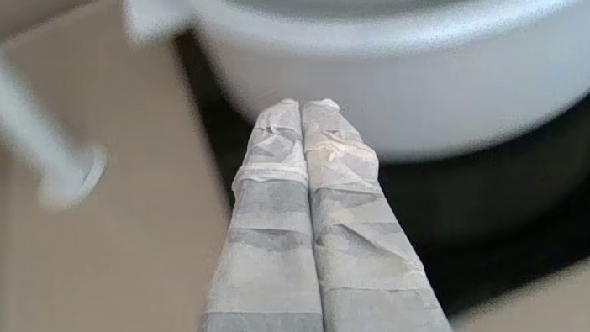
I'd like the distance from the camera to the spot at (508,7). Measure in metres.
I'd estimate 0.270 metres.
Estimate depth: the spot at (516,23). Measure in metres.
Looks like 0.273 metres.
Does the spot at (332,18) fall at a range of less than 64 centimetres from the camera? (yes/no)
Yes.
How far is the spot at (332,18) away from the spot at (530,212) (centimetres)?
Looks like 15.9 centimetres.
